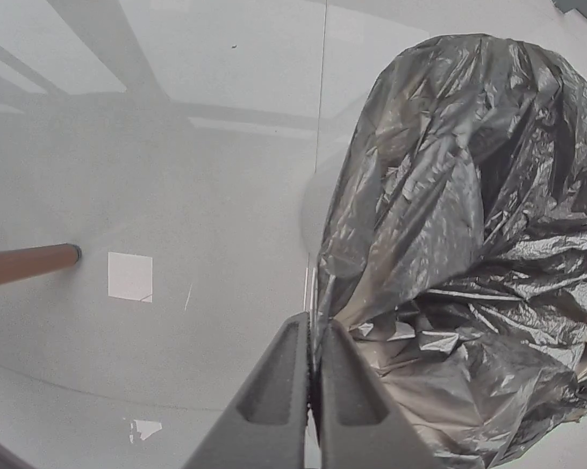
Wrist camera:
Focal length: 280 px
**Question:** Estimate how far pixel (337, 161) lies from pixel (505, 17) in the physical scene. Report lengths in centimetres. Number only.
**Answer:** 47.2

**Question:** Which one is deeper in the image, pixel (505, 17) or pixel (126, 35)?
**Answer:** pixel (505, 17)

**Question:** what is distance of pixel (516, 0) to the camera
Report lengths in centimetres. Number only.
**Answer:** 34.2

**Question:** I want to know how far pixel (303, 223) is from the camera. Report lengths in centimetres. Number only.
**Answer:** 32.9

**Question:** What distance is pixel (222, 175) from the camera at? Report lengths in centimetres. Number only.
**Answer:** 30.4

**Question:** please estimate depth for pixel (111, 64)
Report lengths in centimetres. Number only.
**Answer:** 25.4

